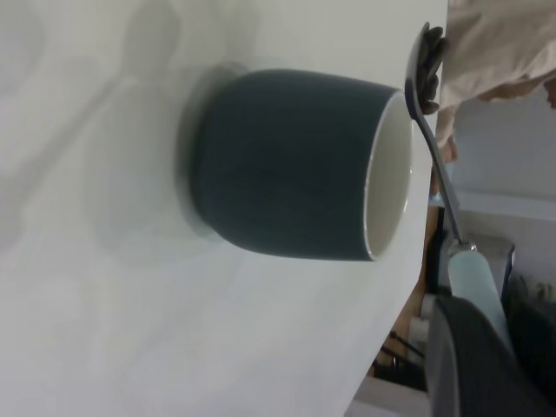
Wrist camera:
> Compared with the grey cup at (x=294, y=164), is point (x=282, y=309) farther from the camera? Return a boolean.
True
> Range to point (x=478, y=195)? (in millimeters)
3612
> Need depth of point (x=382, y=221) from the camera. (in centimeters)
27.5
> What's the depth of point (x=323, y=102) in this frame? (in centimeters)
23.7
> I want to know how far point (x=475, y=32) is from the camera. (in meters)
0.975
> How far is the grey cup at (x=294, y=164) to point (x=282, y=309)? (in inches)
7.1
